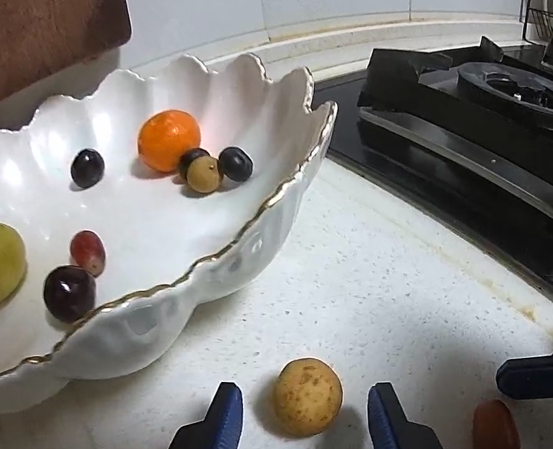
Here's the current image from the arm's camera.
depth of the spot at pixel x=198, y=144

About 25.6 cm.

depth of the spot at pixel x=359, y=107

About 32.5 cm.

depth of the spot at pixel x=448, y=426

About 11.6 cm.

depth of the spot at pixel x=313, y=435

About 11.7 cm.

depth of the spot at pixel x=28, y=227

About 23.4 cm.

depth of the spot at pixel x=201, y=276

About 10.8 cm.

